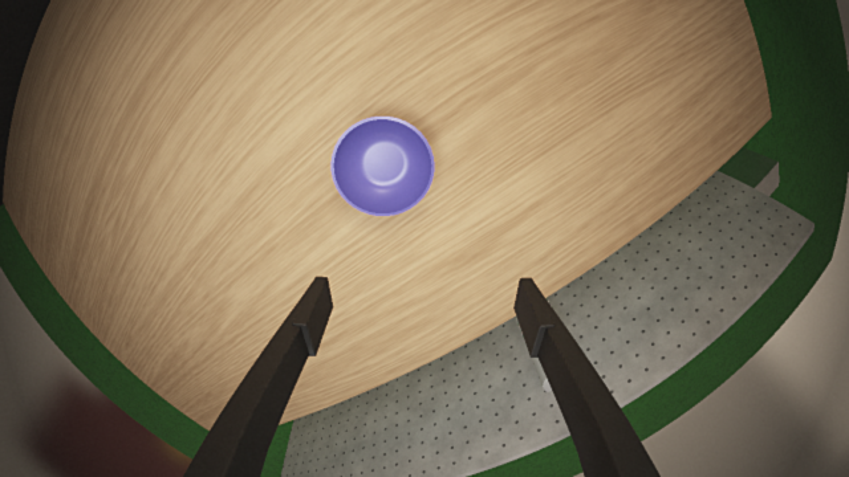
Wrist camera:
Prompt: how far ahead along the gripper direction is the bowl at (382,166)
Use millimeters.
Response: 223

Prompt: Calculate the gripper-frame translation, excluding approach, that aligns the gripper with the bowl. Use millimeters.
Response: left by 46, up by 4

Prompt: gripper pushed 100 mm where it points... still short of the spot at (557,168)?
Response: Yes.

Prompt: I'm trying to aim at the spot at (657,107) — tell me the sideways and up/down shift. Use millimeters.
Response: right by 307, up by 98

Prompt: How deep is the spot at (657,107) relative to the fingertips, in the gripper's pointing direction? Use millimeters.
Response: 244

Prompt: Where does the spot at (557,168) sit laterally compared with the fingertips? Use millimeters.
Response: right by 160

